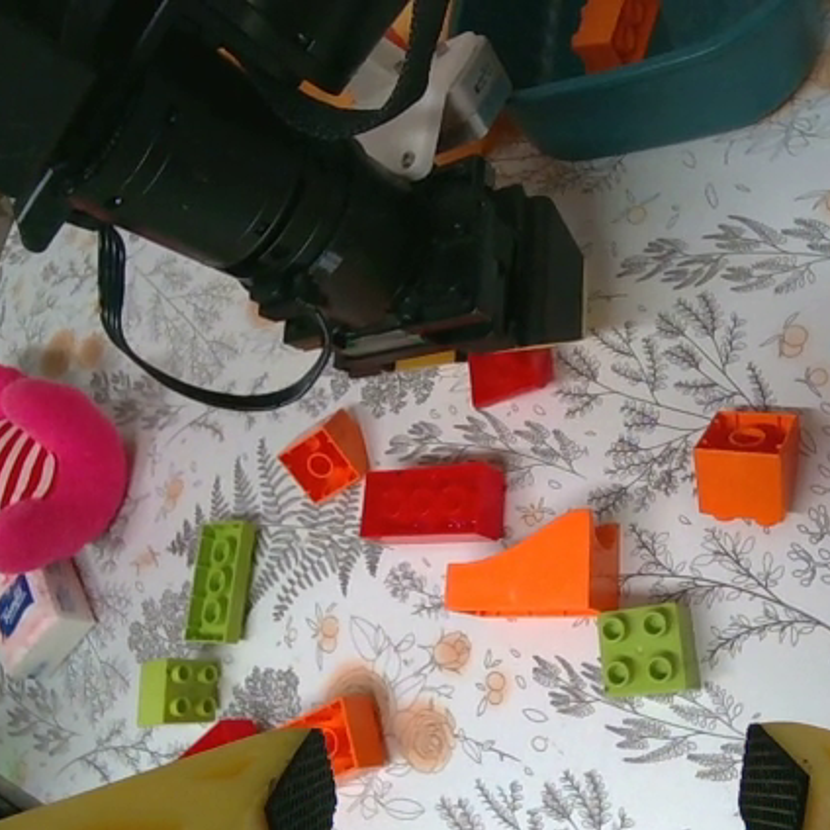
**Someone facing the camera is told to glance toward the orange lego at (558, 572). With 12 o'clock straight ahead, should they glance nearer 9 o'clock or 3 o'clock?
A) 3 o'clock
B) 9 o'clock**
B) 9 o'clock

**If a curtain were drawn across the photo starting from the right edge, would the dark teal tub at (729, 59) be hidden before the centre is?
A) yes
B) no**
A) yes

